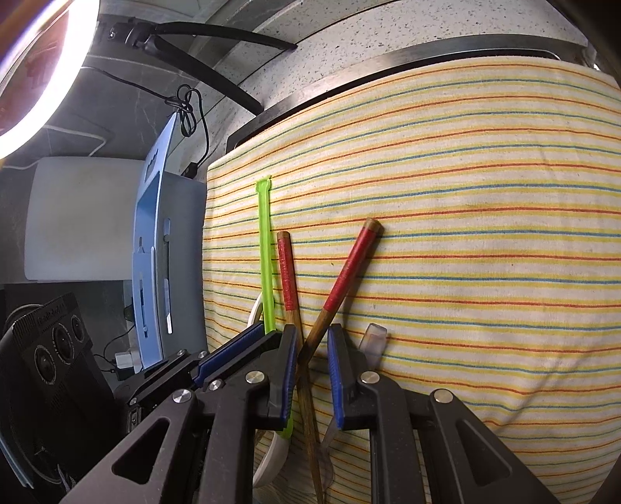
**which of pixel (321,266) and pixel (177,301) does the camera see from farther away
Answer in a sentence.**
Pixel (177,301) sits farther back.

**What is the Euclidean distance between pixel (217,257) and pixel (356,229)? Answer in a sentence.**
That's roughly 12.7 cm.

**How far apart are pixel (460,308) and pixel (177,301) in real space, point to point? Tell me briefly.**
21.4 cm

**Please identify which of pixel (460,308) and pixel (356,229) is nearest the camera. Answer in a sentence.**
It looks like pixel (460,308) is nearer.

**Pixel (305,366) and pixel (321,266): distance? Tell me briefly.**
Close to 5.7 cm.

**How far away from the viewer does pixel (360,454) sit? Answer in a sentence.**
It's roughly 11.0 cm from the lens.

